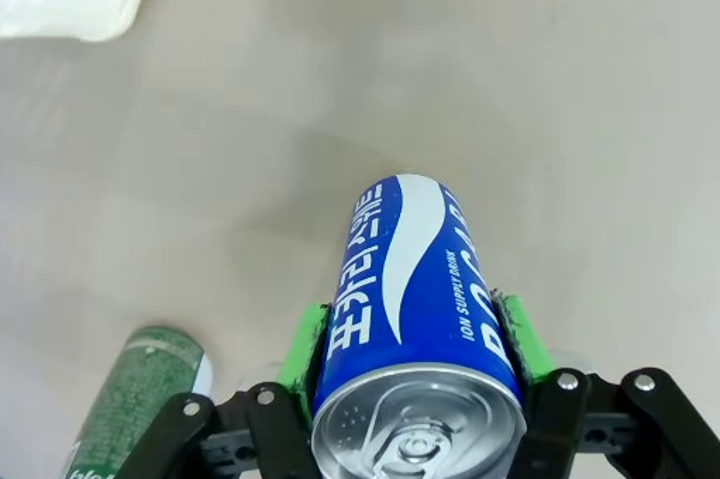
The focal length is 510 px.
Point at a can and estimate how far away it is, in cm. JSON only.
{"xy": [416, 396], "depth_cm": 10.1}
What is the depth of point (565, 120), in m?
0.253
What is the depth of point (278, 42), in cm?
21.4
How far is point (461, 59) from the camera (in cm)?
23.3
